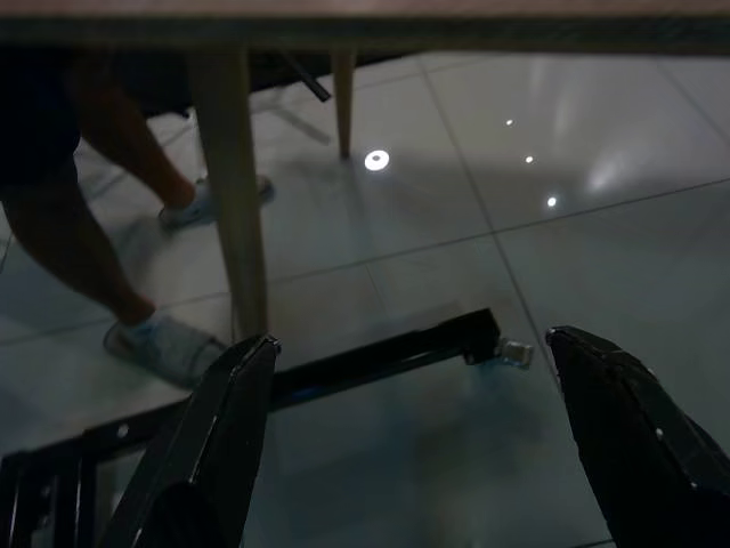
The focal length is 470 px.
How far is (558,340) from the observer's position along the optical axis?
0.106 meters

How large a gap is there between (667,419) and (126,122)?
0.951 metres

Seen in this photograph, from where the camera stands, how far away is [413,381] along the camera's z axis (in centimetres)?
87.8

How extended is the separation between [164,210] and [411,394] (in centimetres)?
76.5

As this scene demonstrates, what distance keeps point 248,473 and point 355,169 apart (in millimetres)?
1123

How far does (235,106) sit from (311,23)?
0.416 feet

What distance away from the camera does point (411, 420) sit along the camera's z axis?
0.845 metres

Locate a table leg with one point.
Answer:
(234, 195)

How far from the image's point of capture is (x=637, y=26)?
0.171m

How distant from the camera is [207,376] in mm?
86

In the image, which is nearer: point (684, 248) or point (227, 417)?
point (227, 417)

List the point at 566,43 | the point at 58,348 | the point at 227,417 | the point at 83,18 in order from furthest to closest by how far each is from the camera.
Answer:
1. the point at 58,348
2. the point at 83,18
3. the point at 566,43
4. the point at 227,417

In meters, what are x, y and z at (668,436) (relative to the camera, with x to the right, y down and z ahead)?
(0.045, 0.025, 0.069)

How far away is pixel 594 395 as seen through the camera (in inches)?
3.47

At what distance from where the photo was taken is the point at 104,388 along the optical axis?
3.008 ft

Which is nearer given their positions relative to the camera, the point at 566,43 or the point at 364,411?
the point at 566,43

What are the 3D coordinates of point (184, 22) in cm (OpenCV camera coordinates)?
(-8.1, -10.9, 20.2)

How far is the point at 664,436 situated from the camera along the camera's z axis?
6.9cm
